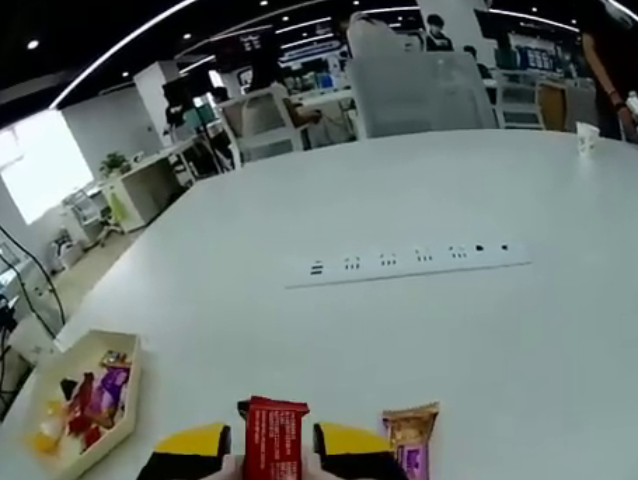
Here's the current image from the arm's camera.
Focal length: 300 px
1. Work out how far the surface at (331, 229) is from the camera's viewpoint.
430 mm
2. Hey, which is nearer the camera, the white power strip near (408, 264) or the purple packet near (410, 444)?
the purple packet
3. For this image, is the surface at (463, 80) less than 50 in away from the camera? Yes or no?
yes
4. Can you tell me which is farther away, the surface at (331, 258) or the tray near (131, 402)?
the surface at (331, 258)
